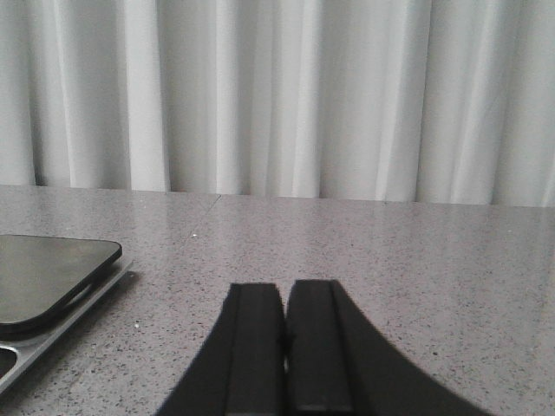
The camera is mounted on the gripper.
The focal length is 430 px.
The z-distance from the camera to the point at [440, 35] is 0.660 metres.
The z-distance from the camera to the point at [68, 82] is 0.693 metres.
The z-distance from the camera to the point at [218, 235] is 0.532 metres.
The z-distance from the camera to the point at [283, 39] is 0.699 metres.
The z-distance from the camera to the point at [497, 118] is 0.669 metres.
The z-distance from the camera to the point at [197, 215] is 0.612 metres.
